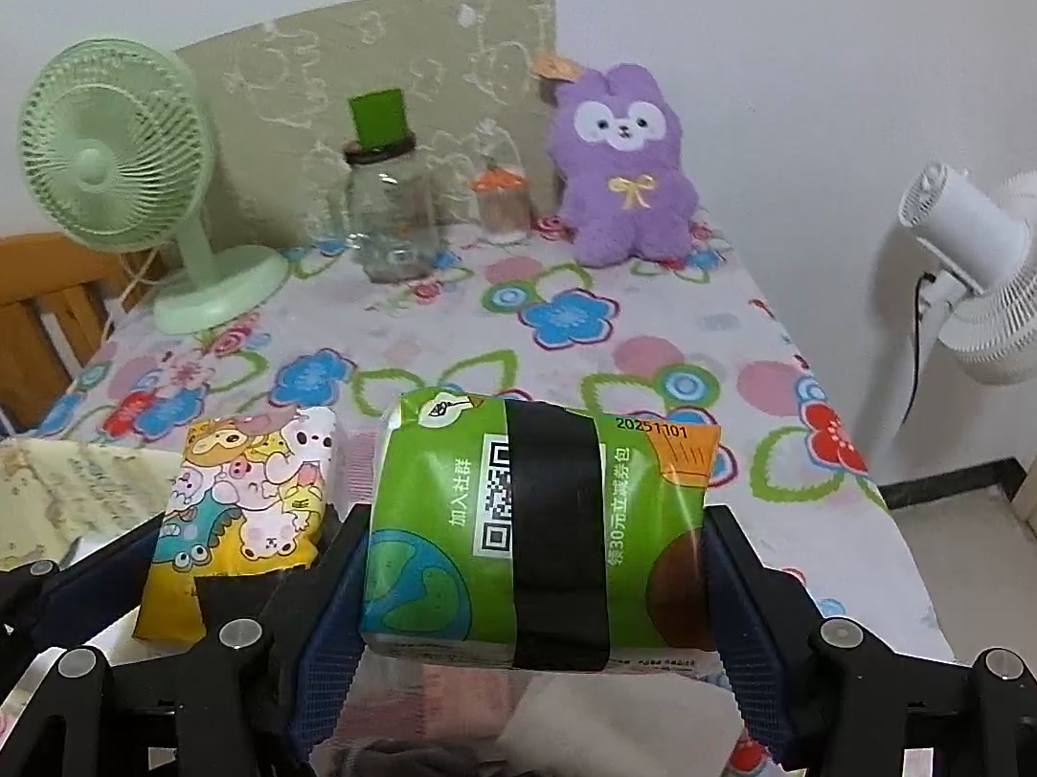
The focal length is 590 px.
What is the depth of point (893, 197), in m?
0.679
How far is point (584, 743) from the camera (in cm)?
20.0
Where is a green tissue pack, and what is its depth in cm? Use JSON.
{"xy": [537, 535], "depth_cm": 10.4}
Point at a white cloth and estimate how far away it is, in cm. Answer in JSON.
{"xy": [623, 755], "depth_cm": 19.5}
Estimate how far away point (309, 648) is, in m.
0.073
